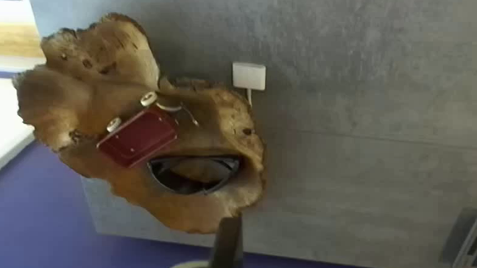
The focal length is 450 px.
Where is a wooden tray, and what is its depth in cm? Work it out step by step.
Position in the image: (88, 97)
Opposite edges: (43, 53), (256, 202)
Size in the image = sqrt((256 - 43)**2 + (202 - 53)**2) = 260 px
Physical size ~ 29.4 cm
Distance from the camera = focal length * physical size / size in the image = 450 * 29.4 / 260 = 50.9 cm
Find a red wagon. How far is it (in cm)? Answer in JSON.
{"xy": [139, 139], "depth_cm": 54.3}
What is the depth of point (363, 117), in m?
0.534
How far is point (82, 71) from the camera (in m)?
0.511
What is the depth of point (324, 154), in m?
0.573
